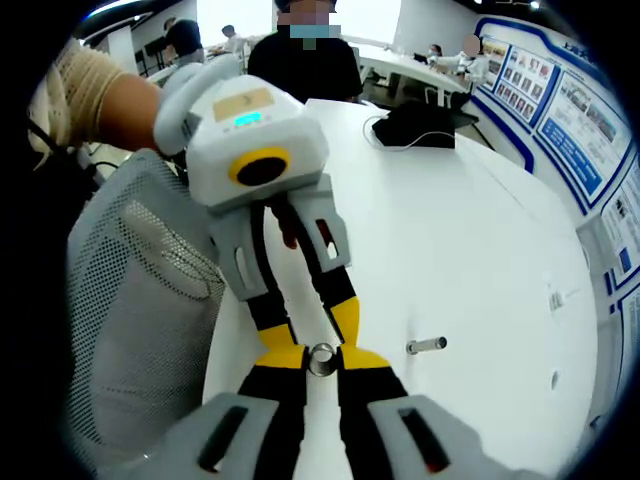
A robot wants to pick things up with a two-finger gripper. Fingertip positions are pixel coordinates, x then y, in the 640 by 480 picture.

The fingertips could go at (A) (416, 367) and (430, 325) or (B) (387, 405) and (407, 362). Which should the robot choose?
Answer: A

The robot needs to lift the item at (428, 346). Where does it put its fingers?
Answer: [[418, 374], [430, 318]]

